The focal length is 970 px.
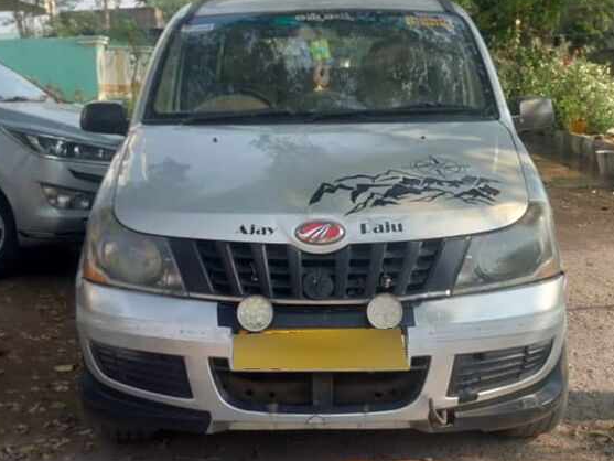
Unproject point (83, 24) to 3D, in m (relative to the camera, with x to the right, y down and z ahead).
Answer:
(-7.55, -6.94, 32.59)

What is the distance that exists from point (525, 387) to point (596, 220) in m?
6.14

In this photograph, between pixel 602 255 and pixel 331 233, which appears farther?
pixel 602 255

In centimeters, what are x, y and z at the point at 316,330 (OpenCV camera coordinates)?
(4, 36, 348)

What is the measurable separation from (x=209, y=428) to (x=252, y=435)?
64 centimetres

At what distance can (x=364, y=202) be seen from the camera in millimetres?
3717

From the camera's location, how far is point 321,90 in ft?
16.2

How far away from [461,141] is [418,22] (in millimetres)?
1141

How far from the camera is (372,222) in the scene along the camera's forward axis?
3604 millimetres

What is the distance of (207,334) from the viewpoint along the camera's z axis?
11.4 feet

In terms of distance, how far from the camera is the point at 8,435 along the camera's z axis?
4342 millimetres

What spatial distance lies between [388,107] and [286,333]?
1.71 meters

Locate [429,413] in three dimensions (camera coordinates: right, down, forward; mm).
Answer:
(450, 671, 3568)

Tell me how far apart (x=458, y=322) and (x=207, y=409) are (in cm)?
97

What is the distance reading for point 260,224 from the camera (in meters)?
3.60

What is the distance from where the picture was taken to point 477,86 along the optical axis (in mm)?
4892

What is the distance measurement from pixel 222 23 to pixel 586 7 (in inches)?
598

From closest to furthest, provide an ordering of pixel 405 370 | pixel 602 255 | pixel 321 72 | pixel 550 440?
pixel 405 370, pixel 550 440, pixel 321 72, pixel 602 255

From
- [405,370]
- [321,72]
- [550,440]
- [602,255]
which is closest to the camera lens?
[405,370]

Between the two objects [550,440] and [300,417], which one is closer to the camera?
[300,417]

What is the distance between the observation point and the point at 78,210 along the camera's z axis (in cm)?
644

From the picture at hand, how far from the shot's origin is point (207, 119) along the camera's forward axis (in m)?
4.67

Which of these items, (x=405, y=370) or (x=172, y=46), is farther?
(x=172, y=46)
